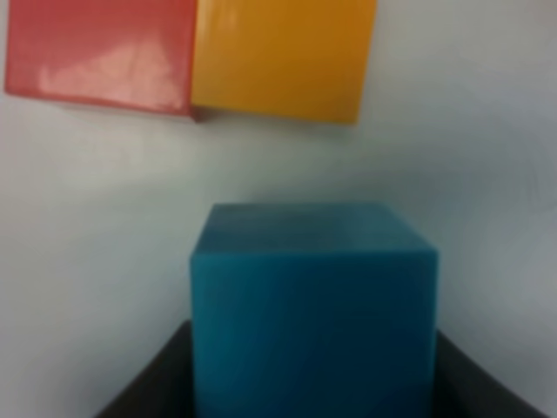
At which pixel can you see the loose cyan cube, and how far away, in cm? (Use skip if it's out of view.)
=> skip
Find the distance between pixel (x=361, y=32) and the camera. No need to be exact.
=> 12 centimetres
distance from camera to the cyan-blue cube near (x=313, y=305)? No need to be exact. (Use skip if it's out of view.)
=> 9 centimetres
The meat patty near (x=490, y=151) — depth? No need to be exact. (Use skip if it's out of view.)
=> skip
